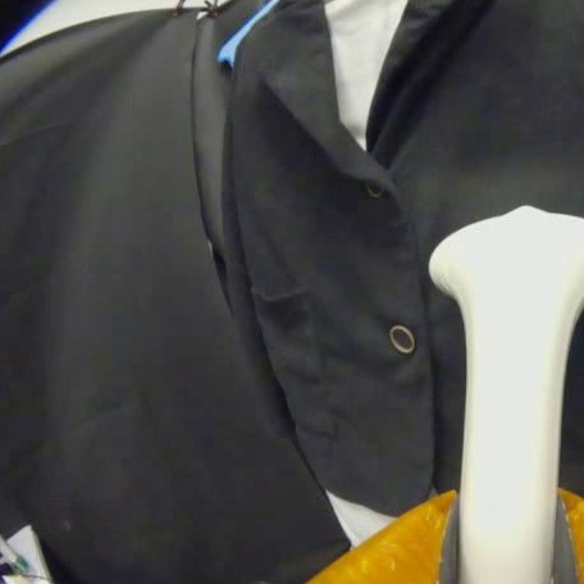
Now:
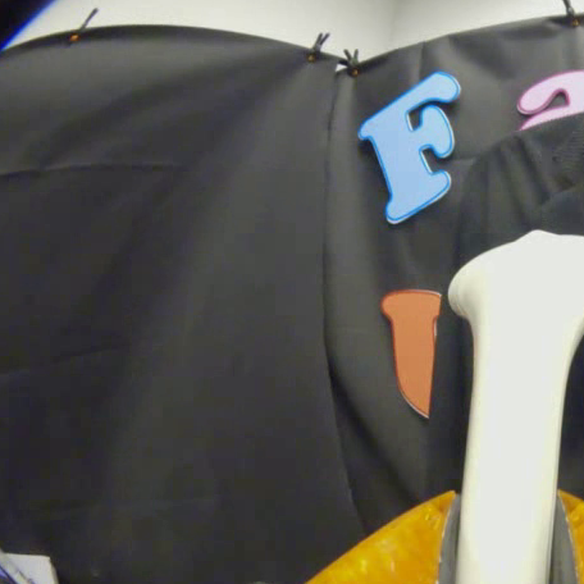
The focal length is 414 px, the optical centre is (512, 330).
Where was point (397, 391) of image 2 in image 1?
hidden
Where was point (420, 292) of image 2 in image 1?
hidden
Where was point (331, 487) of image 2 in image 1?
[233, 366]
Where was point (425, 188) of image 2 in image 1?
hidden
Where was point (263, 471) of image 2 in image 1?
[170, 361]
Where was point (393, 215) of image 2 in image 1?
hidden
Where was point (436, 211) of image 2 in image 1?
hidden
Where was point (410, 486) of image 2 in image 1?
[294, 346]
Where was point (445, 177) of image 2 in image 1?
hidden
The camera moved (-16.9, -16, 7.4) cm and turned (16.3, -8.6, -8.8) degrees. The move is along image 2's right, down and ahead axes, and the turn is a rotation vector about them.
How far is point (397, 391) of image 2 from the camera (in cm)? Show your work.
Match in image 1: hidden, so can't triangulate
Depth by eye ≈ 81.4 cm
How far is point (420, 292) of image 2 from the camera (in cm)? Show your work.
Match in image 1: hidden, so can't triangulate
Depth by eye ≈ 77.7 cm
